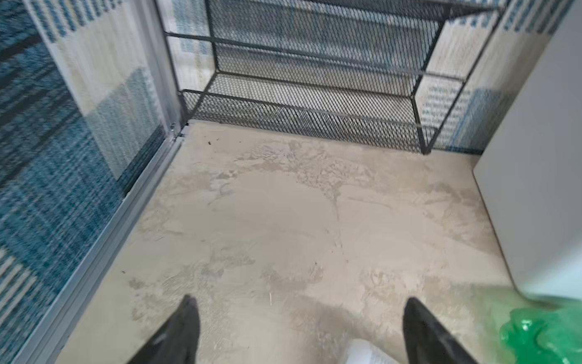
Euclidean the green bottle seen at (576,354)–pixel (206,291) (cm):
34.1
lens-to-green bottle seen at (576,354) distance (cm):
24.0
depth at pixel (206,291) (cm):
32.1
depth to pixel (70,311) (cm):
31.4
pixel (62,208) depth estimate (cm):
33.8
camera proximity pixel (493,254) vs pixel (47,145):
pixel (47,145)
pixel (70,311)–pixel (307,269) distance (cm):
25.2
